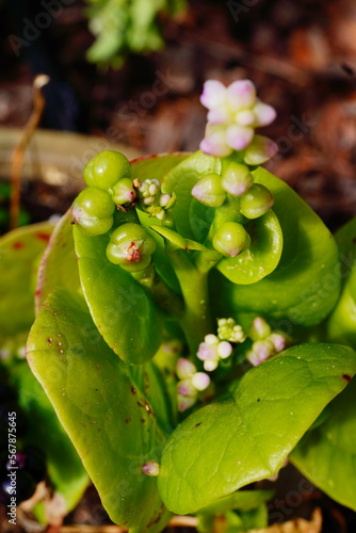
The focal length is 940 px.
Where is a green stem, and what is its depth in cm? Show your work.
Pixel: (192, 297)
Endpoints: (181, 249), (195, 353)
Size in the image = sqrt((195 - 181)^2 + (353 - 249)^2) = 105 px
Real size: about 1.7 cm
Depth = focal length * real size / size in the image = 940 * 1.7 / 105 = 15.2 cm
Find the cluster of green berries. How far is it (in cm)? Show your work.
Pixel: (113, 197)
Endpoints: (99, 154), (140, 270)
Size in the image = sqrt((140 - 99)^2 + (270 - 154)^2) = 123 px
Real size: about 1.7 cm
Depth = focal length * real size / size in the image = 940 * 1.7 / 123 = 13.0 cm
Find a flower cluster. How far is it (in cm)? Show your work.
Pixel: (233, 117)
Endpoints: (229, 85), (252, 163)
Size in the image = sqrt((252 - 229)^2 + (163 - 85)^2) = 81 px
Real size: about 1.0 cm
Depth = focal length * real size / size in the image = 940 * 1.0 / 81 = 11.6 cm
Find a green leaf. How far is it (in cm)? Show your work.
Pixel: (294, 268)
Endpoints: (277, 327), (307, 206)
Size in the image = sqrt((307 - 277)^2 + (327 - 206)^2) = 125 px
Real size: about 2.1 cm
Depth = focal length * real size / size in the image = 940 * 2.1 / 125 = 15.8 cm
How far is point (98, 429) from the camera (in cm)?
13.8
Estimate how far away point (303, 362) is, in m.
0.137
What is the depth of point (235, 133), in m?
0.120
